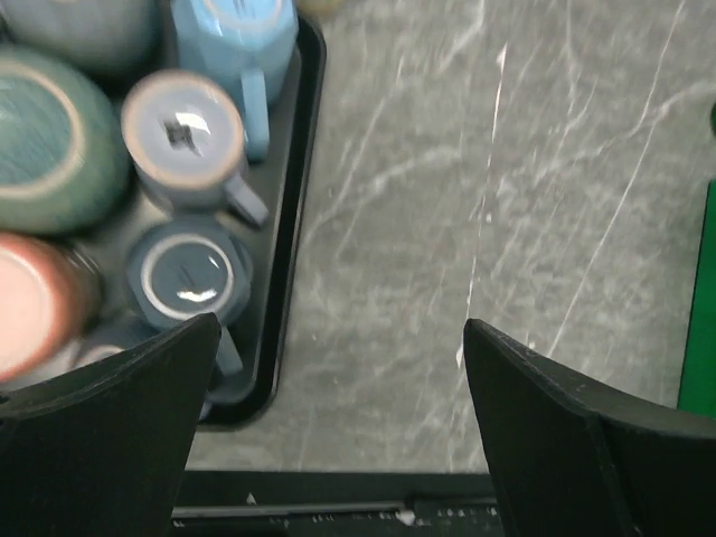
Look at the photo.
<question>Suppose the picture is shown in a mirror. Does the mug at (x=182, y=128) then appear on the right?</question>
<answer>yes</answer>
<question>If the mug were pushed directly toward the centre of the photo, which way would it move in the image, right or left?</question>
<answer>right</answer>
